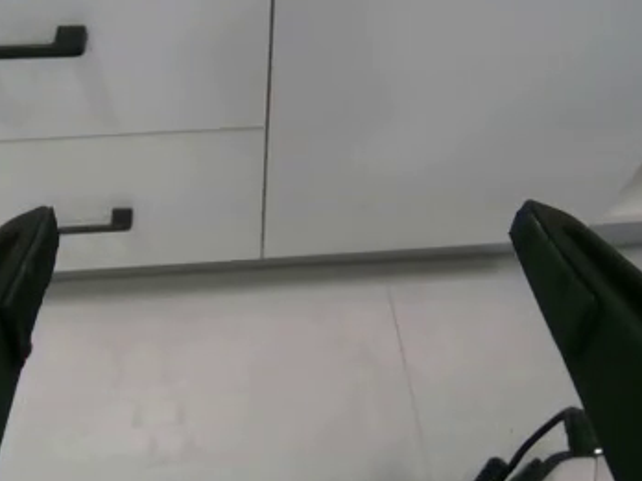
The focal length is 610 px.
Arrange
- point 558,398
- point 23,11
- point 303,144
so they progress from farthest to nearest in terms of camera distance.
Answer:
point 558,398
point 303,144
point 23,11

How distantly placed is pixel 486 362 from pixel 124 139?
1.699ft

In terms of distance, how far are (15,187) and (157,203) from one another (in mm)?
136

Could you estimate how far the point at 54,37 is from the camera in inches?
17.02

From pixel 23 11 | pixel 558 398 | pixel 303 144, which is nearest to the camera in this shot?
pixel 23 11

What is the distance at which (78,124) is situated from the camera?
50.0cm

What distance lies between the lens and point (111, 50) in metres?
0.45

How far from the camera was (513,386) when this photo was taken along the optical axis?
76.5 cm

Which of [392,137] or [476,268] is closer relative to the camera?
[392,137]

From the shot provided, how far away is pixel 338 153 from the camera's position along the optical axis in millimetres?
583

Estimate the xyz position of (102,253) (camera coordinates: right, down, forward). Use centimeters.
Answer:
(-24.5, 1.4, 65.1)

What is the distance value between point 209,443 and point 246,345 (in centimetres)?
13.2

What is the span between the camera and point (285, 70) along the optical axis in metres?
0.49

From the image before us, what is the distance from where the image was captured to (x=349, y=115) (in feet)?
1.79

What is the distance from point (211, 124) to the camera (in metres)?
0.53

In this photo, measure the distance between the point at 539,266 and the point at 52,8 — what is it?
0.41m

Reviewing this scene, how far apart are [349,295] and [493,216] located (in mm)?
213

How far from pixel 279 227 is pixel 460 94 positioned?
9.11 inches

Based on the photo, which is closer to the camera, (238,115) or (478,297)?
(238,115)

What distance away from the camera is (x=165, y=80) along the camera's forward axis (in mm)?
480

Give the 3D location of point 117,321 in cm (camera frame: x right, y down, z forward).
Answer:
(-26.5, 10.5, 75.6)

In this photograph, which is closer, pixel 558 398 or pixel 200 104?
pixel 200 104

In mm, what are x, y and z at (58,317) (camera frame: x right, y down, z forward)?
(-344, 101, 750)
